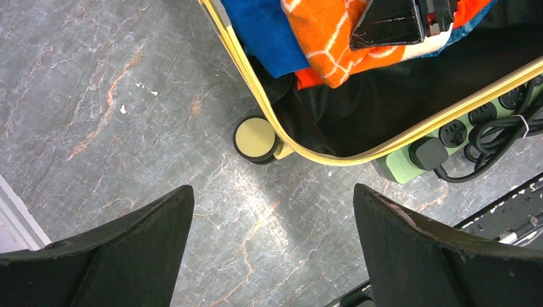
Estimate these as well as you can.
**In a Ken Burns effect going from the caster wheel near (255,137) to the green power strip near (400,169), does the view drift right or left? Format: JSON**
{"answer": "right"}

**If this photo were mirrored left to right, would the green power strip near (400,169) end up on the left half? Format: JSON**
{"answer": "yes"}

